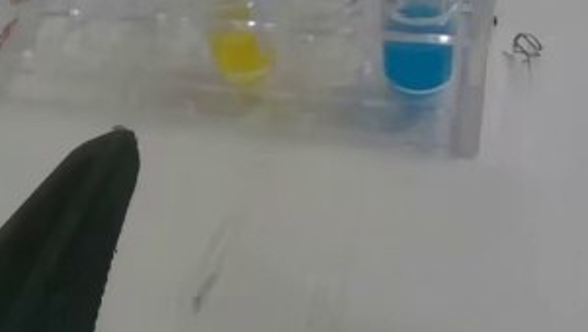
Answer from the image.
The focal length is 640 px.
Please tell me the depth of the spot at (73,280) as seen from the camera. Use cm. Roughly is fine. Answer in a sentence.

The camera sees the spot at (73,280) at a depth of 9 cm.

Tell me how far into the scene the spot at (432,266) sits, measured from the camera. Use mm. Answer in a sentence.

The camera sees the spot at (432,266) at a depth of 245 mm.

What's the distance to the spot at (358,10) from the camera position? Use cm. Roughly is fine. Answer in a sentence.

Measured from the camera, the spot at (358,10) is 27 cm away.

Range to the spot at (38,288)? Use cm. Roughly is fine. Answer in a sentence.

The camera sees the spot at (38,288) at a depth of 8 cm.

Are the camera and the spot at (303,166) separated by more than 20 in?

No.

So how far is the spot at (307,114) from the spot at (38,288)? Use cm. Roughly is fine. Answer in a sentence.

The direct distance between the spot at (307,114) and the spot at (38,288) works out to 21 cm.

